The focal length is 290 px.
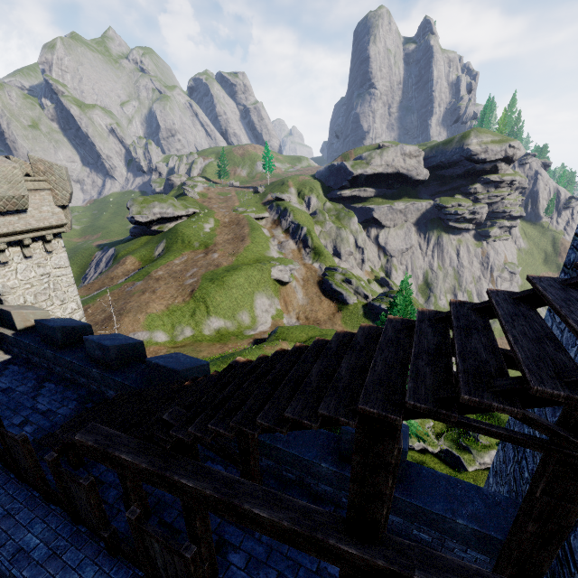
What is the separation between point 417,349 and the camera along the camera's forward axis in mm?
2775

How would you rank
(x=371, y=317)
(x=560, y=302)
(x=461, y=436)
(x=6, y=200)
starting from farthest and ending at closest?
1. (x=371, y=317)
2. (x=461, y=436)
3. (x=6, y=200)
4. (x=560, y=302)

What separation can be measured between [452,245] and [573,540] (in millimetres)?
80034

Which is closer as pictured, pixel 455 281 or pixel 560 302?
pixel 560 302

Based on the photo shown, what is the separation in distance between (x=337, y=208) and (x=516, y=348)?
71406 millimetres

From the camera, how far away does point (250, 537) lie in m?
6.09

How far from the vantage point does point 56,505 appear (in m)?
5.76

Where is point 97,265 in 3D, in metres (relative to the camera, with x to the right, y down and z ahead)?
(-39.72, -4.95, 59.81)

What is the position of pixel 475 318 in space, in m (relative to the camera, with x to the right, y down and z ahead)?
(1.93, 0.30, 2.99)

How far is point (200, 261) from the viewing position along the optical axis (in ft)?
147

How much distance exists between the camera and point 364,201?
74625 millimetres

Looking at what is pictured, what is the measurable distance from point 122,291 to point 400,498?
42.4 metres

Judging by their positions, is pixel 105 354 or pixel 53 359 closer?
pixel 105 354

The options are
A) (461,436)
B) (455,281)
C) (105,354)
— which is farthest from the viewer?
(455,281)

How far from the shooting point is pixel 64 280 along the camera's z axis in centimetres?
1542

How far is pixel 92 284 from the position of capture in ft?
155

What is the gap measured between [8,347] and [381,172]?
2874 inches

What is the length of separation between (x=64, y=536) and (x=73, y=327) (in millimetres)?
7802

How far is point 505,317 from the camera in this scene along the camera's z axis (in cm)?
258

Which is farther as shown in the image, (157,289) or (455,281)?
(455,281)

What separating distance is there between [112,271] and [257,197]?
3884cm

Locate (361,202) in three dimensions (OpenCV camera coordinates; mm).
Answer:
(18804, -22308, 74750)

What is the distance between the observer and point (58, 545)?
5.12 m
